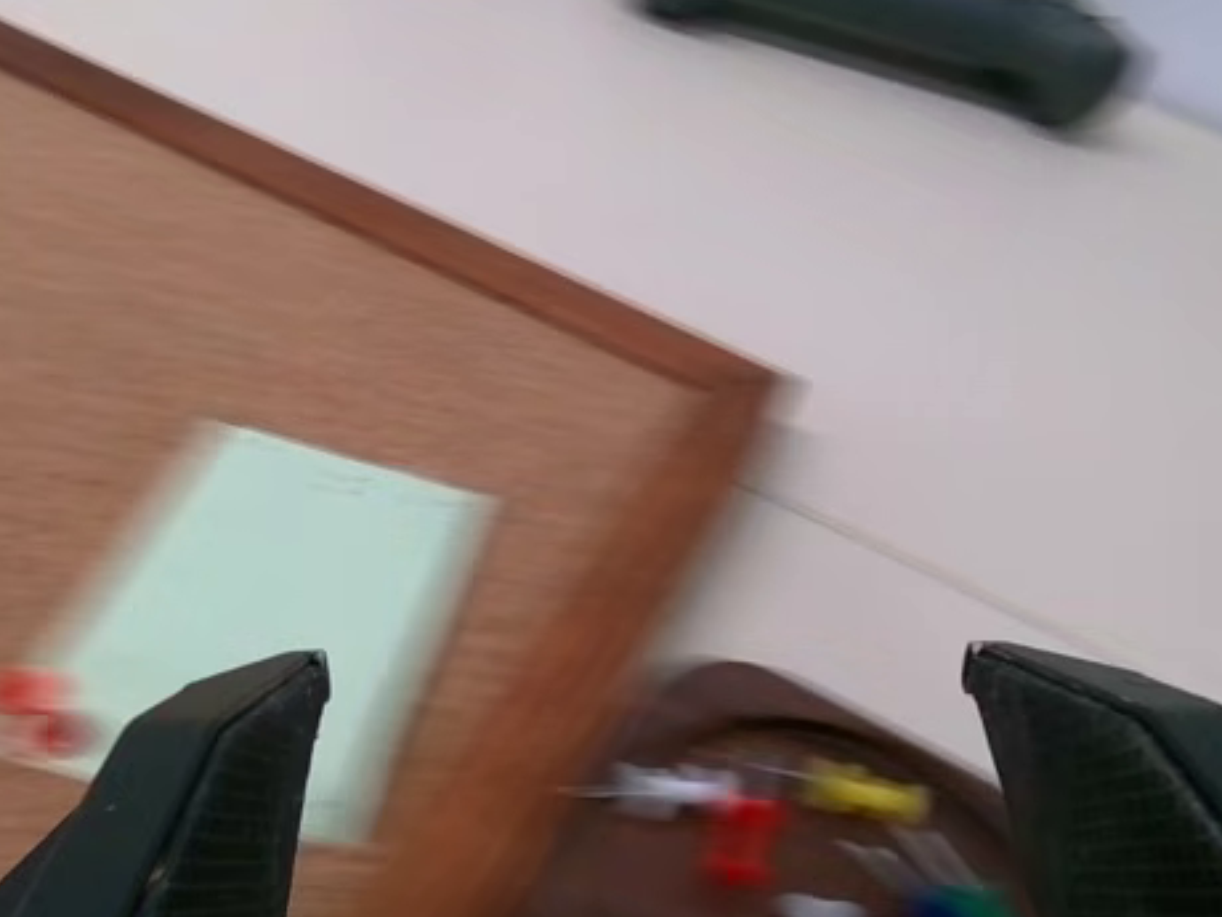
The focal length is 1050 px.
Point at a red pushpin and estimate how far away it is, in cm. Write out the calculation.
Position in the image: (745, 825)
Edges: (733, 887), (751, 798)
Apparent size = sqrt((751 - 733)^2 + (887 - 798)^2) = 91 px
Physical size: about 1.4 cm
Distance = focal length * physical size / apparent size = 1050 * 1.4 / 91 = 16.2 cm
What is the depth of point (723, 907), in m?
0.152
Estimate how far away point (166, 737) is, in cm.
7.7
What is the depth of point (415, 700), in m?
0.162
